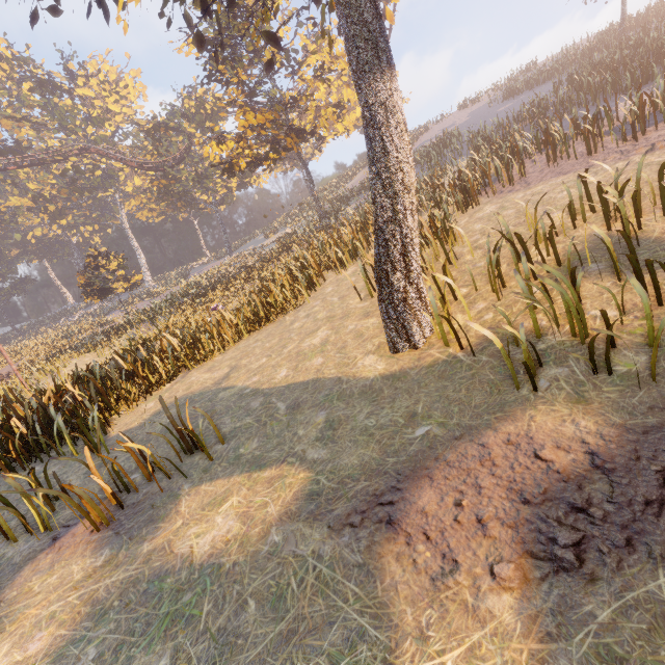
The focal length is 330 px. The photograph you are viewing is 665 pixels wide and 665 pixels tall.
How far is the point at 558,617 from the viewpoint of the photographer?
6.84 feet

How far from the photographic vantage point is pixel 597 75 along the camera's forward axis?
18641 millimetres

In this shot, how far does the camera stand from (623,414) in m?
3.08

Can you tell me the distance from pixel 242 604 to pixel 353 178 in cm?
5139

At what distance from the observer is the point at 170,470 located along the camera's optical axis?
5.54 meters

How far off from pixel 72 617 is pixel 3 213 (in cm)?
6625

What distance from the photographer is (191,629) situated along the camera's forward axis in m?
2.89

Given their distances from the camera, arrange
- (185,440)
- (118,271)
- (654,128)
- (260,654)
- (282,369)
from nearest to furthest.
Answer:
1. (260,654)
2. (185,440)
3. (282,369)
4. (654,128)
5. (118,271)

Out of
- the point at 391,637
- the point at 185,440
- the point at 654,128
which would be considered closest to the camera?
the point at 391,637

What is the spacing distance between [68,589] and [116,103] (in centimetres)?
6573

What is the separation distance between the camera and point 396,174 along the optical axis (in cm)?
481

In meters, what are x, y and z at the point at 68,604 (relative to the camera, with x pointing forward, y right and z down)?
(3.64, -2.89, 2.97)

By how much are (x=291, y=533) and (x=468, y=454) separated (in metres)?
2.00

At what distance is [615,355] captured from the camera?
366cm

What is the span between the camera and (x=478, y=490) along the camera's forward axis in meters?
3.05

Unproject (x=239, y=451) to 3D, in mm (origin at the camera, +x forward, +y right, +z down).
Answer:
(5285, -1478, 1891)

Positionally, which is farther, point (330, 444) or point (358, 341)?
point (358, 341)

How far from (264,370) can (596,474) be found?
6.45 m

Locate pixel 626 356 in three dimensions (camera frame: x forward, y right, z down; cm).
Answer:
(358, 316, 26)

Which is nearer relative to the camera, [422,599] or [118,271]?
[422,599]

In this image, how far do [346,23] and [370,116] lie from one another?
48.1 inches

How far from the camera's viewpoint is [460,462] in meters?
3.39

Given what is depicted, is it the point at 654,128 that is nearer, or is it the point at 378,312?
the point at 378,312
